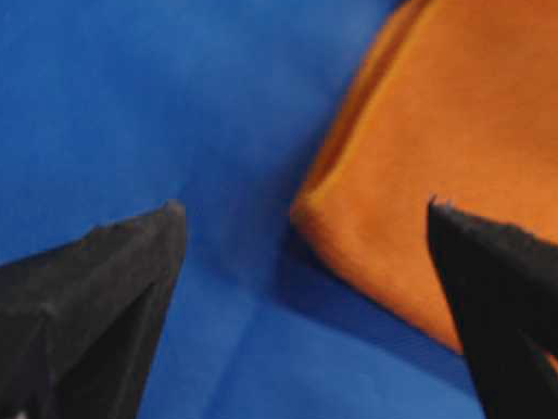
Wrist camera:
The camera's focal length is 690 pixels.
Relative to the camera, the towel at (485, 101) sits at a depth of 24.9 centimetres.
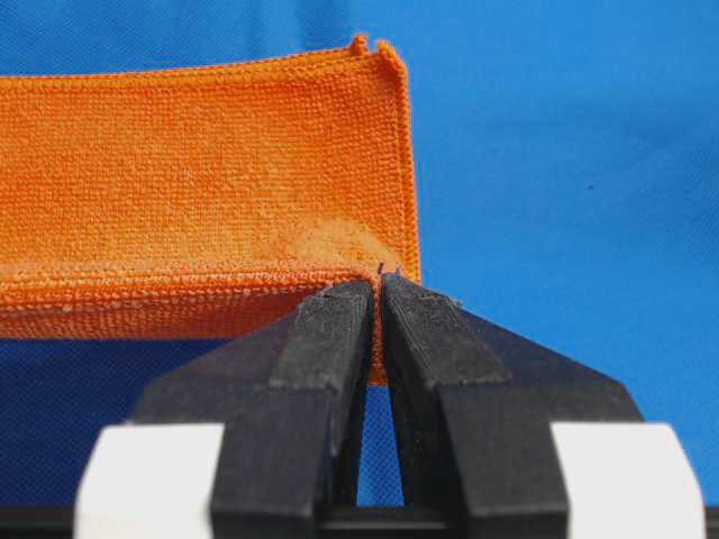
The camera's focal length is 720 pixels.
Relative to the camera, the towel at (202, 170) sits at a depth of 22.6 centimetres.
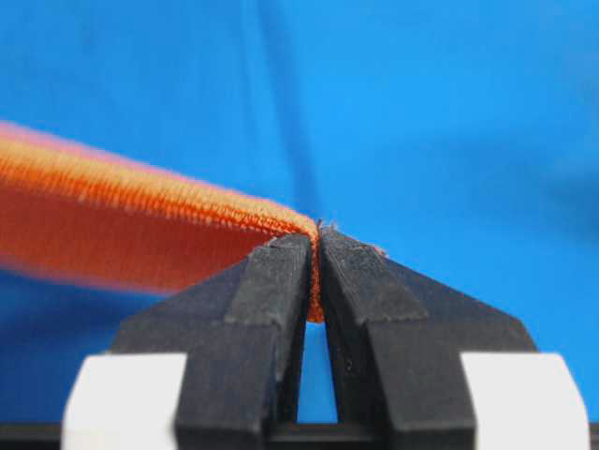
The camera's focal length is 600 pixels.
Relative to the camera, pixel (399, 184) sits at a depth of 35.3 centimetres.
